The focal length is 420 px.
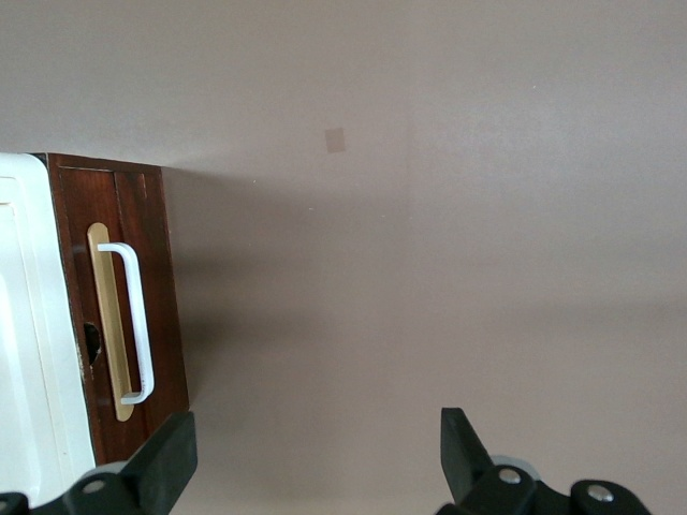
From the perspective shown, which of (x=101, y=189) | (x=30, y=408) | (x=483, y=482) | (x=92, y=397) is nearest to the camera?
(x=483, y=482)

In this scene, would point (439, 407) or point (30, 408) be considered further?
point (439, 407)

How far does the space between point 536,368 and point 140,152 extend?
60.9 centimetres

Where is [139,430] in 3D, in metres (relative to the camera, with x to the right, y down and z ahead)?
(-0.231, 0.186, 0.459)

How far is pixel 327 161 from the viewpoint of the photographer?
533mm

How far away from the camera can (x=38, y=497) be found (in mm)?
324

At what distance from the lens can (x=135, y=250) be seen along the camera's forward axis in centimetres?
47.3

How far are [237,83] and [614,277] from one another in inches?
21.80

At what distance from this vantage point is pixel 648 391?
1.923 ft

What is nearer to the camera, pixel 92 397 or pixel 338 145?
pixel 92 397

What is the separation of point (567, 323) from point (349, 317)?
299 millimetres

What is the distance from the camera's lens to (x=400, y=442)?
0.608 metres

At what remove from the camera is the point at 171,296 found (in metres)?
0.554

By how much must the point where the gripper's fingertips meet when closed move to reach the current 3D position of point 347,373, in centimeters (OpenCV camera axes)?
(1.3, 10.4, 42.5)

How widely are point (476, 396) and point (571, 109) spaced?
40.1cm

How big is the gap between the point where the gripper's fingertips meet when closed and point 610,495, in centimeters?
10.1

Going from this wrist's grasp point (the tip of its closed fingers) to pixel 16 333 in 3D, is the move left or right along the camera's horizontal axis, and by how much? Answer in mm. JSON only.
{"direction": "left", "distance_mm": 234}

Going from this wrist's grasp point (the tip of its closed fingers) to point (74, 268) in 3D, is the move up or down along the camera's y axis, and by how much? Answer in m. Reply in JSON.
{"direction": "up", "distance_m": 0.048}

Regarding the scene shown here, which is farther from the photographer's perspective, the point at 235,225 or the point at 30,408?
the point at 235,225

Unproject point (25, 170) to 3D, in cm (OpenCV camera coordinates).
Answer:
(-25.2, -7.3, 32.4)

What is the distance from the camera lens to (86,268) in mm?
389

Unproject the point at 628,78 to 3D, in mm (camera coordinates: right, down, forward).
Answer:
(346, -227, 508)

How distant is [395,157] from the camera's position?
53.1 centimetres

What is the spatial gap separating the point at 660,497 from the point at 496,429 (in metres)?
0.270

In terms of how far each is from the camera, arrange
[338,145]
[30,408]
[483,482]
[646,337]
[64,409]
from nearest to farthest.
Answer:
1. [483,482]
2. [30,408]
3. [64,409]
4. [338,145]
5. [646,337]

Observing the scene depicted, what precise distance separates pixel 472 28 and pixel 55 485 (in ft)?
2.066

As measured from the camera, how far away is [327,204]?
0.543 meters
